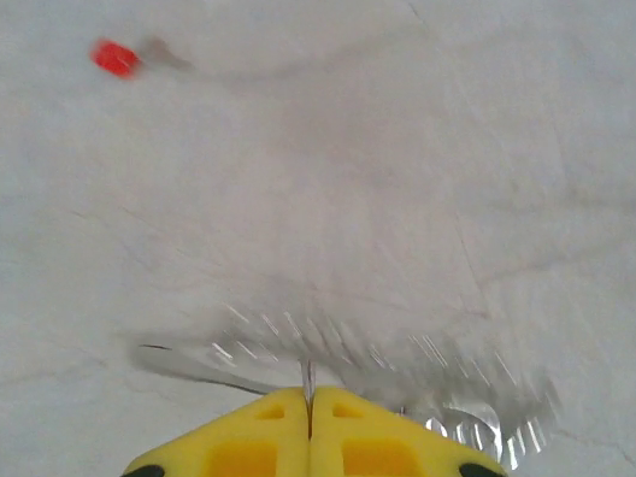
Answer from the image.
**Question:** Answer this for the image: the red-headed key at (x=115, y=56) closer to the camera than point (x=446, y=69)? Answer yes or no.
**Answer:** No.

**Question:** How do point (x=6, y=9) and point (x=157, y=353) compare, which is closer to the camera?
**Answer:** Point (x=157, y=353).

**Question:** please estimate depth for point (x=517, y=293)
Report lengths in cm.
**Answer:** 25.7 centimeters.

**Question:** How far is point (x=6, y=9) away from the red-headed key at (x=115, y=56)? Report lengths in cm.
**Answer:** 14.9 centimeters.

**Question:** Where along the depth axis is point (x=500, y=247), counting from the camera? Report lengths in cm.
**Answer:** 26.4 centimeters.

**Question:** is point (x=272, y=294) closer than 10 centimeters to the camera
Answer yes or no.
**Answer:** No.

